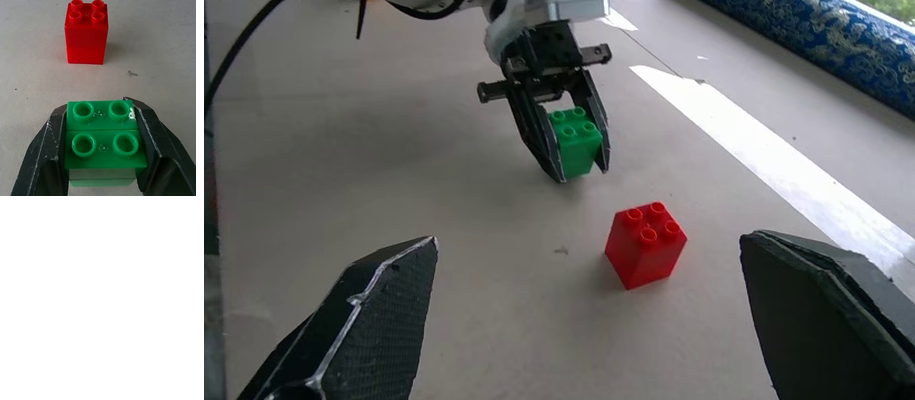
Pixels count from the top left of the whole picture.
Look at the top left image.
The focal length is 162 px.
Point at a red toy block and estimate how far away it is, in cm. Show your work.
Location: (86, 33)
Endpoints: (65, 32), (107, 32)
Apparent size = 107 - 65 = 42 px
Physical size ~ 3.2 cm
Depth = focal length * physical size / apparent size = 162 * 3.2 / 42 = 12.3 cm
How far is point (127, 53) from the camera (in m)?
0.155
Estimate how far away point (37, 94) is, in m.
0.135
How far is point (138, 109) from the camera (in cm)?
7.7
